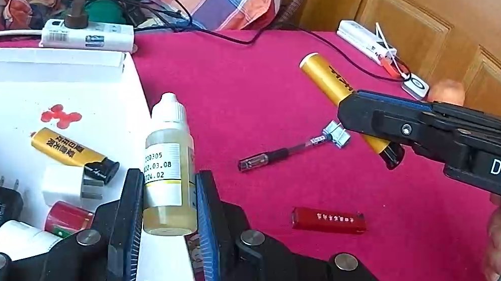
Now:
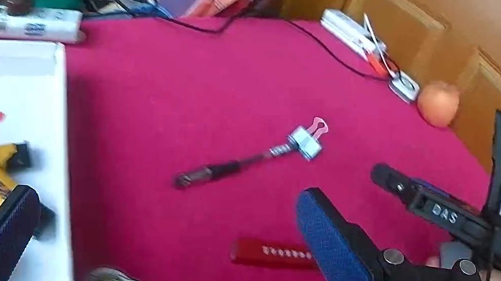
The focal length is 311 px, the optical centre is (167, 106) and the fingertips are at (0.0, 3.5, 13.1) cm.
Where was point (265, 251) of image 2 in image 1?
[319, 217]
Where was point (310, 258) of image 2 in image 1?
[353, 222]
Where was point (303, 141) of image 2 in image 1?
[335, 132]
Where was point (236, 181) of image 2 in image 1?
[287, 164]
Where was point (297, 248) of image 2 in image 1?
[343, 215]
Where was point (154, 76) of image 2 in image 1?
[204, 81]
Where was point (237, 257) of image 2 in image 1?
[298, 223]
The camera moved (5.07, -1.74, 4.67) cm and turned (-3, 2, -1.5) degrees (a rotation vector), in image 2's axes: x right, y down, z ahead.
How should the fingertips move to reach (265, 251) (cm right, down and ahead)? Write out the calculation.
In image 1: (319, 217)
Lens distortion: significant, but it mostly cancels in the depth
Without the rotation = (319, 217) rotated by (3, -2, 1.5) degrees = (301, 201)
Shift in y = 201 - 251 = -50 px
Pixels from centre = 201 - 106 = 95 px
Depth = (focal length * move down - pixels from centre * move ahead) / shift = (311 * (-1.74) - 95 * 4.67) / (-50) = (-541.14 - 443.65) / (-50) = -984.79 / (-50) = 19.7 cm
Right of the camera: about 7.0 cm
Down from the camera: about 10.4 cm
Offset = (right, down, depth) - fingertips = (7.0, 10.4, 19.7) - (0.0, 3.5, 13.1) = (7.0, 6.9, 6.6) cm
Would the fingertips close on that exact spot? no
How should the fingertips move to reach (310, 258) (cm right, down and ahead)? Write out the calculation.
In image 1: (353, 222)
Lens distortion: significant, but it mostly cancels in the depth
Without the rotation = (353, 222) rotated by (3, -2, 1.5) degrees = (333, 206)
Shift in y = 206 - 258 = -52 px
Pixels from centre = 206 - 106 = 100 px
Depth = (focal length * move down - pixels from centre * move ahead) / shift = (311 * (-1.74) - 100 * 4.67) / (-52) = (-541.14 - 467) / (-52) = -1008.14 / (-52) = 19.4 cm
Right of the camera: about 10.7 cm
Down from the camera: about 11.4 cm
Offset = (right, down, depth) - fingertips = (10.7, 11.4, 19.4) - (0.0, 3.5, 13.1) = (10.7, 7.9, 6.3) cm
Would the fingertips close on that exact spot? no
